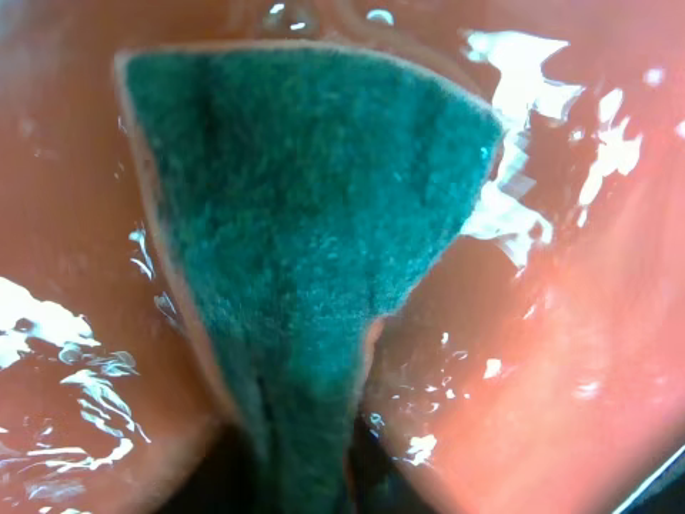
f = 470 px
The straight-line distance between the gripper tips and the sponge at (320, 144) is 5.8 cm.
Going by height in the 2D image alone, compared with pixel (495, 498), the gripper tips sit higher.
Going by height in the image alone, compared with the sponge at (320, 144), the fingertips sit lower.
